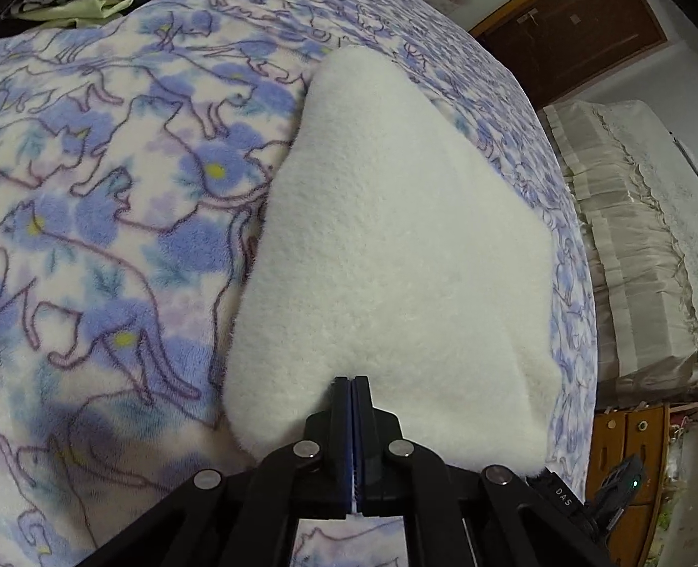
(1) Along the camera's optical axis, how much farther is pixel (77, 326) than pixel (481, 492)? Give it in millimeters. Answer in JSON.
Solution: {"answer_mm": 57}
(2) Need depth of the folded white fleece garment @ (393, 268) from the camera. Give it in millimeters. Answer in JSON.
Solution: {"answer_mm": 165}
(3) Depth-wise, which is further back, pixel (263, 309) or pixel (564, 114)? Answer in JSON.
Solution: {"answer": "pixel (564, 114)"}
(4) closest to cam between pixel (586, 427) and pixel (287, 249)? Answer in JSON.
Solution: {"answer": "pixel (287, 249)"}
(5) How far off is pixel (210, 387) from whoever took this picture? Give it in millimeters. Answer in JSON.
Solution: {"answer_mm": 150}
